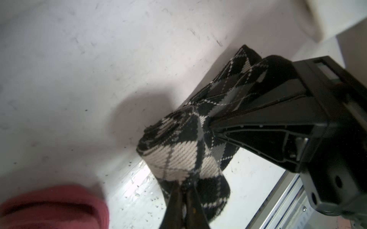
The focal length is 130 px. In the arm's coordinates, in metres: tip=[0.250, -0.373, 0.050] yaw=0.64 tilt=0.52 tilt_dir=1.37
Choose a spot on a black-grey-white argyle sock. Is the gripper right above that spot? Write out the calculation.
Black-grey-white argyle sock: pixel (179, 156)
Going straight down, the gripper lands at: (167, 162)
Gap right in the picture ≈ -0.005 m, after correcting for the viewing angle (in raw pixels, the point is right of the landing spot)
Gap up in the picture ≈ 0.025 m
Picture right, in the arm's axes = (cos(yaw), sin(yaw)) = (cos(0.64), sin(0.64)) = (0.802, 0.597)
Picture up, in the arm's axes = (-sin(yaw), cos(yaw)) = (-0.597, 0.802)
Move = gap right · picture right + gap up · picture up = -0.005 · (0.802, 0.597) + 0.025 · (-0.597, 0.802) = (-0.019, 0.017) m
Target = tip + move = (0.250, -0.373) + (-0.019, 0.017) = (0.231, -0.356) m
Distance to move = √((-0.019)² + 0.017²) = 0.025 m
Lined up (within 0.02 m)? 0.025 ≥ 0.02, so no
